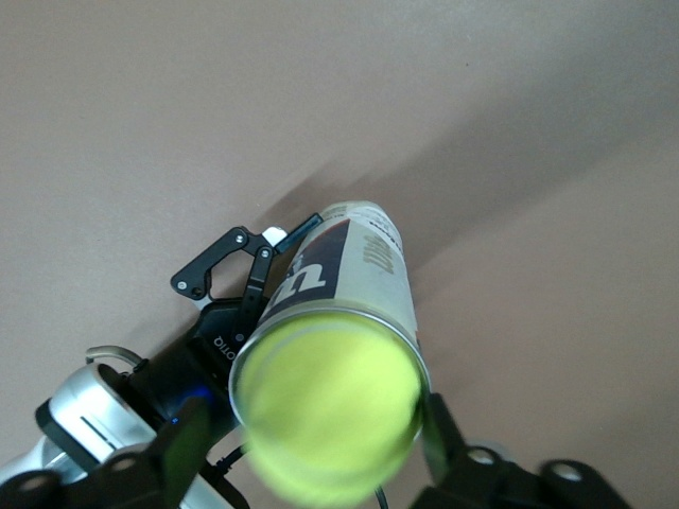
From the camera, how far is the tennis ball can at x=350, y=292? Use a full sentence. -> The tennis ball can at x=350, y=292 has a depth from the camera of 148 mm.
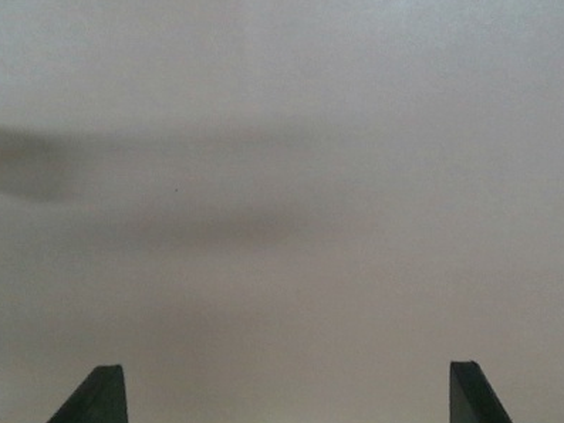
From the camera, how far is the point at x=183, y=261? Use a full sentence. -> The point at x=183, y=261 has a depth from the camera of 678 mm.
